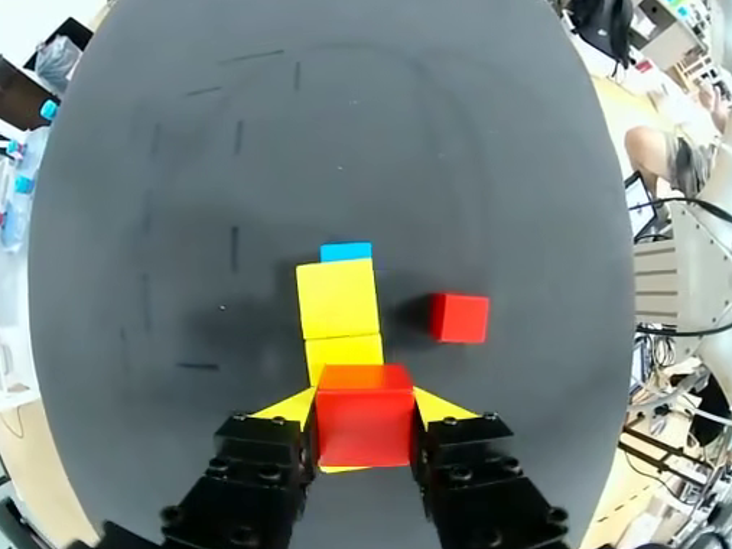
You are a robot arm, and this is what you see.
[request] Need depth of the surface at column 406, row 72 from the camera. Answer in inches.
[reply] 8.7 inches
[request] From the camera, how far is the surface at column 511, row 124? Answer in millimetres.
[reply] 227 millimetres
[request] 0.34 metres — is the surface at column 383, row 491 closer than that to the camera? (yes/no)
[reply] yes
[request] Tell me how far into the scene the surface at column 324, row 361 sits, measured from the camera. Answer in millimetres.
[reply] 118 millimetres
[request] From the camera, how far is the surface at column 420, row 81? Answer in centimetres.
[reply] 22.2 centimetres
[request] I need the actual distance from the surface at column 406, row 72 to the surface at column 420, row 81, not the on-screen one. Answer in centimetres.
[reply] 1.5 centimetres
